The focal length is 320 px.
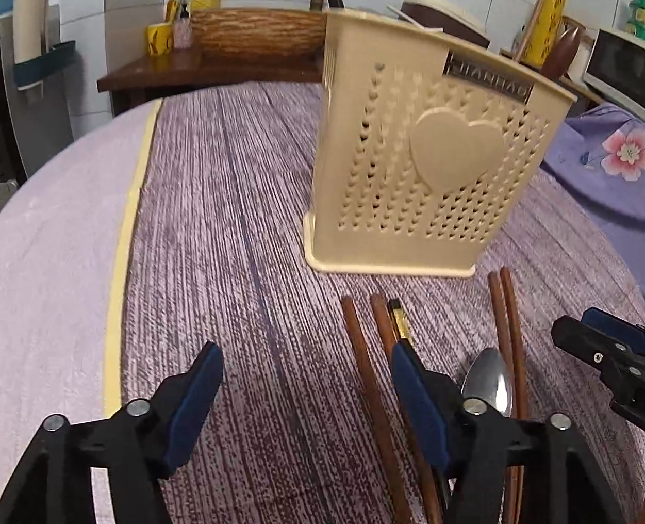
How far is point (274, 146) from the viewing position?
32.2cm

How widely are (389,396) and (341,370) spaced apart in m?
0.03

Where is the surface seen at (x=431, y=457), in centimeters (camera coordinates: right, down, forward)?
(3.0, 5.2, 6.9)

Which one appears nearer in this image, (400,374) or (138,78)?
(400,374)

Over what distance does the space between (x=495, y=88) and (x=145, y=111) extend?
41.3cm

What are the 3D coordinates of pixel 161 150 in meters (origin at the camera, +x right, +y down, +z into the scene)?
(-0.170, -0.119, 0.290)

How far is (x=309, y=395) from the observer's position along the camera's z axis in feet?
0.49

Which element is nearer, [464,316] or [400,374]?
[400,374]

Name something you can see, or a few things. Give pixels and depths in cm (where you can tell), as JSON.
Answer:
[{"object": "woven basin", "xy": [257, 36], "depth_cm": 57.2}, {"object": "white microwave", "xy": [644, 75]}, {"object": "dark wooden counter", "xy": [205, 67], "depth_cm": 59.6}]

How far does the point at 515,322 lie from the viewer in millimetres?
197

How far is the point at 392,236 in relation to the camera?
0.20 metres

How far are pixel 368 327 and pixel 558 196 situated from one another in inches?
16.84

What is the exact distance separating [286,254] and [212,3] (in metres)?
1.05

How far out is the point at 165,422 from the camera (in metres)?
0.07

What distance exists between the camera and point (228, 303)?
0.18 meters

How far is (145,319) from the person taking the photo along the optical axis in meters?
0.16

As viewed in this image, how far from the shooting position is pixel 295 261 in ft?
0.69

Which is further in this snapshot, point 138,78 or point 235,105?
point 138,78
